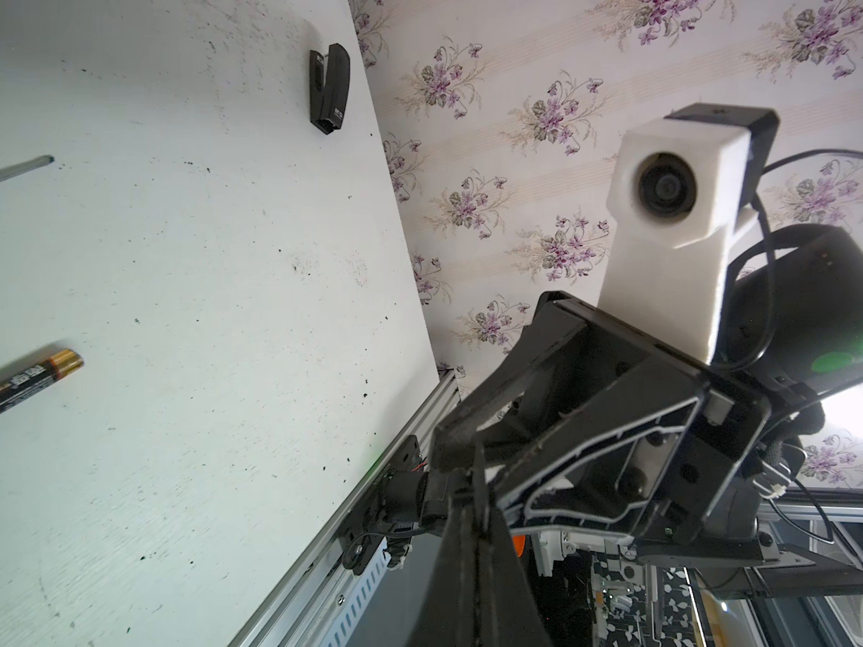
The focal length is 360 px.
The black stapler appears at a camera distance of 47.7 cm.
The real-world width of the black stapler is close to 5.2 cm.
